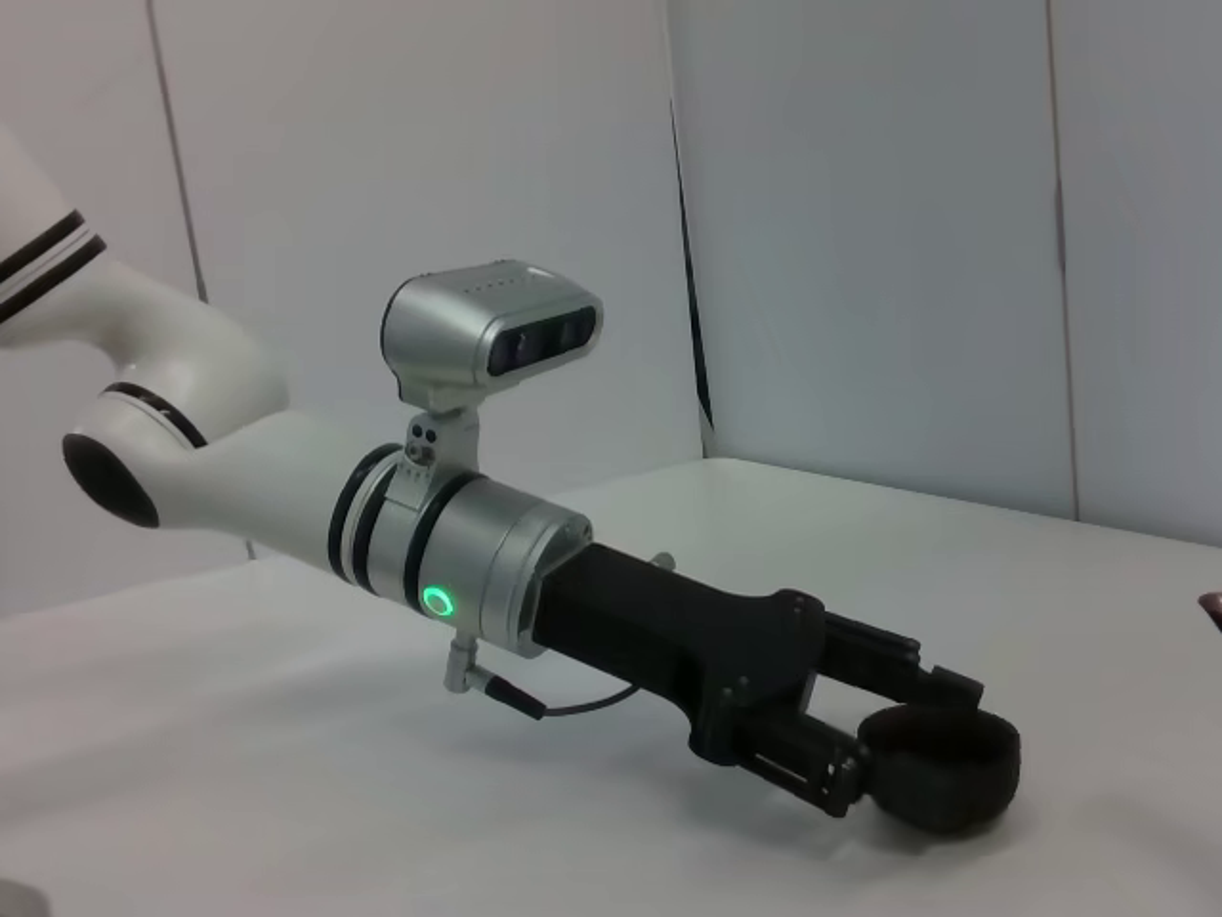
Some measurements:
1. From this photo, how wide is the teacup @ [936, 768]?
5.1 cm
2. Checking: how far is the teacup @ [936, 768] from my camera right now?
36.4 cm
